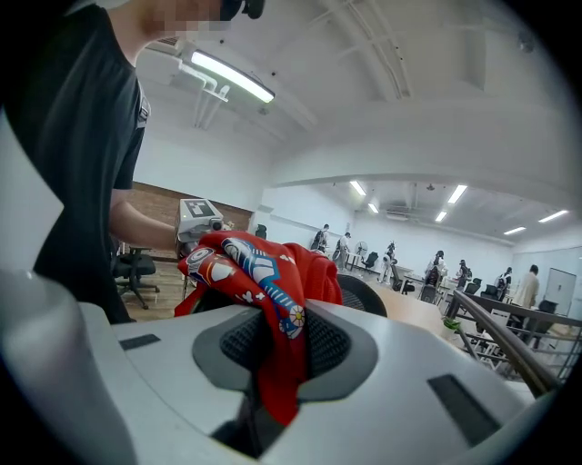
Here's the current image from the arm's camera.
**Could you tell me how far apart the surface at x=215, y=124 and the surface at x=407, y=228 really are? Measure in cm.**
716.3 cm

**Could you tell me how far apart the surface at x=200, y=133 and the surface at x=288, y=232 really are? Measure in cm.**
339.3 cm

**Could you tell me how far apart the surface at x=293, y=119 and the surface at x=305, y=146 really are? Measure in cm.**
63.4 cm

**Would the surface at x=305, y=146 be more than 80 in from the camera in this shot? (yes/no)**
yes

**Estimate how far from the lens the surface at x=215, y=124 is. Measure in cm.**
230.5 cm

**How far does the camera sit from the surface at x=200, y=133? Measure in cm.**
218.7 cm

